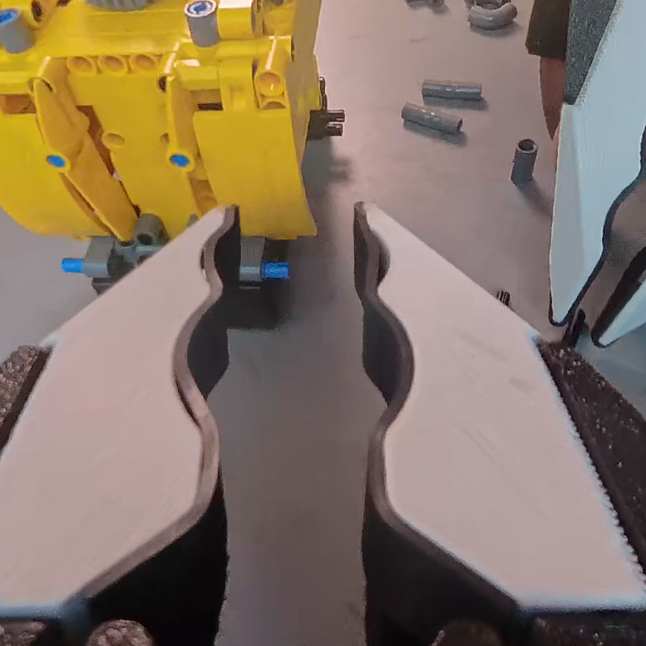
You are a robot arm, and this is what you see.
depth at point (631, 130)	7 inches
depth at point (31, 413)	3 inches
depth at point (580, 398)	3 inches
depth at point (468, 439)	3 inches
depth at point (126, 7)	6 inches
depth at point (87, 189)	7 inches
